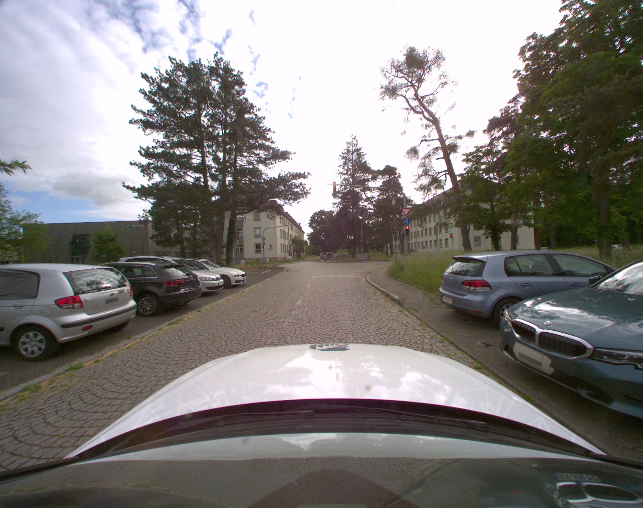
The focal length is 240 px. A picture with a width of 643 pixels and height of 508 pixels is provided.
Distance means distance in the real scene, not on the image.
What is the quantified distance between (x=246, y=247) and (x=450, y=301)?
5181 cm

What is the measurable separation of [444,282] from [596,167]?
5482mm

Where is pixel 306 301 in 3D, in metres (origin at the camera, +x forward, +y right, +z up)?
(7.87, -0.63, -1.57)

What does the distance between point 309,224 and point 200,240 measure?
26023mm

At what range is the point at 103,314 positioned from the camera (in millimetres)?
4387

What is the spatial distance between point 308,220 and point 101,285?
60.5m

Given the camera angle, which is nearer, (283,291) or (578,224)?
(283,291)

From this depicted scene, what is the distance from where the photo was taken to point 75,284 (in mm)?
4194

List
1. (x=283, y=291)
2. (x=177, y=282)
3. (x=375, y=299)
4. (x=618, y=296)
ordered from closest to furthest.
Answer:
1. (x=618, y=296)
2. (x=177, y=282)
3. (x=375, y=299)
4. (x=283, y=291)

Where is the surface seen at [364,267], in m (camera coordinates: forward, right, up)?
(24.11, 3.81, -1.50)

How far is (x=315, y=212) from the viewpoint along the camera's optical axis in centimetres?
6341

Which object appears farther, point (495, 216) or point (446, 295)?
point (495, 216)

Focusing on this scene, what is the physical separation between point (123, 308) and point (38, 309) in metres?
1.20

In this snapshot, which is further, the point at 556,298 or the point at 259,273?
the point at 259,273

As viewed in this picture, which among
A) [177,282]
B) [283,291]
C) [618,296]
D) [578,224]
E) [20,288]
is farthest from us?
[578,224]

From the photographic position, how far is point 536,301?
10.2 ft

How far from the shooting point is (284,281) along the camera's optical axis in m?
14.1

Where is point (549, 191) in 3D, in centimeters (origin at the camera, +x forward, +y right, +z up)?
(1755, 1629, 438)

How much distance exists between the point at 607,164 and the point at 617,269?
4.00 metres

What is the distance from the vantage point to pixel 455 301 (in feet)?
16.6

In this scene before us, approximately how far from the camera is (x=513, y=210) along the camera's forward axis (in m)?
27.2

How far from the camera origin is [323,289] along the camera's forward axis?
1040cm

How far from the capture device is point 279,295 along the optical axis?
30.3 feet
